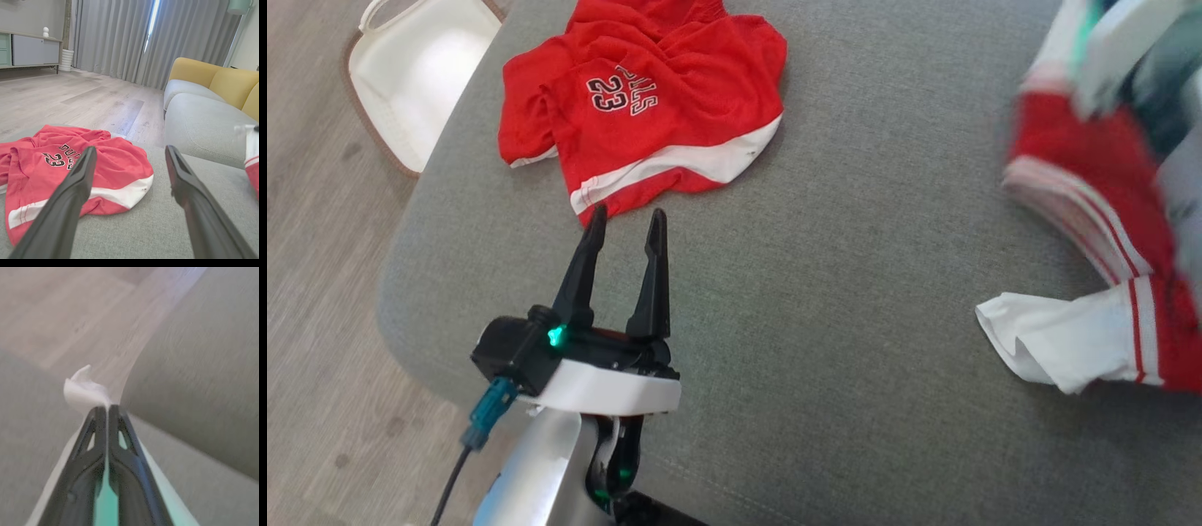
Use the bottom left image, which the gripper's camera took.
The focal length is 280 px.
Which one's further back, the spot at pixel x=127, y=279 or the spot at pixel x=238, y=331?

spot at pixel x=127, y=279

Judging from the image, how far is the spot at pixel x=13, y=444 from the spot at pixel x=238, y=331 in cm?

29.1

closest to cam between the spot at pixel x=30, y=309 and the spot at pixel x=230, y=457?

spot at pixel x=230, y=457

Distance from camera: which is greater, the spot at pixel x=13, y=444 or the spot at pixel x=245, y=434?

spot at pixel x=245, y=434

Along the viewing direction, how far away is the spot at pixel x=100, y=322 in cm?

86.3

